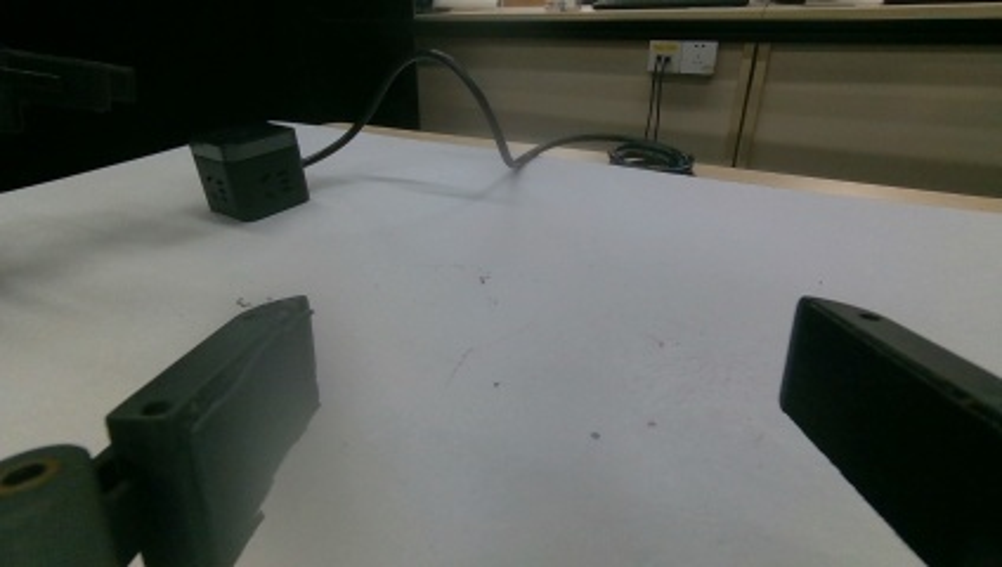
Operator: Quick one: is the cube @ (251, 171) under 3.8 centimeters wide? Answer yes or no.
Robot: no
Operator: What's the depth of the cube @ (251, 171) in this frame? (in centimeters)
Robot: roughly 35.6 centimeters
